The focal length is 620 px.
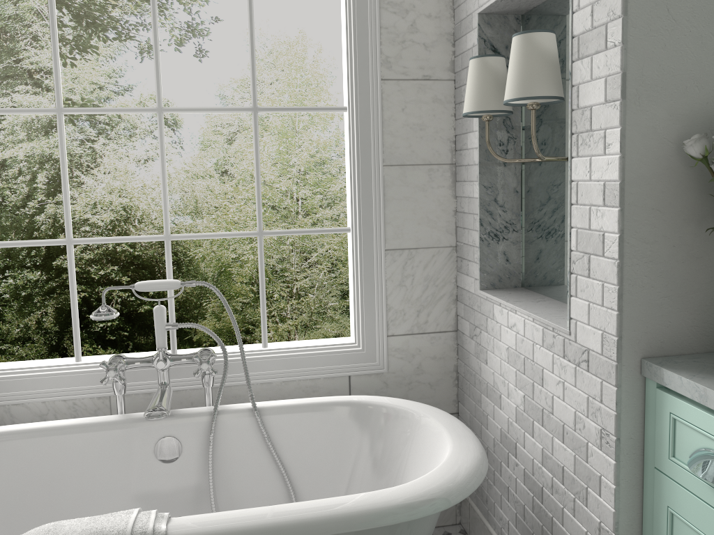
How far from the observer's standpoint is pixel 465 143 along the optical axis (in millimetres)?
2596

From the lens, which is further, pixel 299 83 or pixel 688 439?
pixel 299 83

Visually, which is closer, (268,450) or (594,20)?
(594,20)

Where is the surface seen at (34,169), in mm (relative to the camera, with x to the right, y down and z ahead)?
(-3715, -829, 7116)

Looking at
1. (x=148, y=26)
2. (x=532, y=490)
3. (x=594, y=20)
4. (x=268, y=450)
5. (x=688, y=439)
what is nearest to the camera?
(x=688, y=439)

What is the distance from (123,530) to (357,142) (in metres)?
1.69

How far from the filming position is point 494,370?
2398mm

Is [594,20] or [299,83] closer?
[594,20]

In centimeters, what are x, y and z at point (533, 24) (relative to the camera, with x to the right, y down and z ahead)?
(67, -82, 235)

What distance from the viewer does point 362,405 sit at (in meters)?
2.42

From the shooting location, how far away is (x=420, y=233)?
2.73 m

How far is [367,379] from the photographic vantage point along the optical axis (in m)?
2.74

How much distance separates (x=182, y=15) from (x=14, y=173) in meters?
2.65

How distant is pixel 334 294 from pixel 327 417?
5.49m

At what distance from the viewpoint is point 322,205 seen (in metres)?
7.76

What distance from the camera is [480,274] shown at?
249 cm

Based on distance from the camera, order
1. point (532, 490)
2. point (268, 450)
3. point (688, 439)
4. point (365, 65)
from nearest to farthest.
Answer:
point (688, 439) → point (532, 490) → point (268, 450) → point (365, 65)

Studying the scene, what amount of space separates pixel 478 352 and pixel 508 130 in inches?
35.9

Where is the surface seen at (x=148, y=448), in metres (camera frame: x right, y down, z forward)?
(-0.78, 0.77, 2.30)

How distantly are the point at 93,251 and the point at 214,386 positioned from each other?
536 cm

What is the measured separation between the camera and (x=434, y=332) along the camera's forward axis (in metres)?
2.78

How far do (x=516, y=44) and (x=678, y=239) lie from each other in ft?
2.41

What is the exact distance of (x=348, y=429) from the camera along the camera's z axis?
2411 millimetres
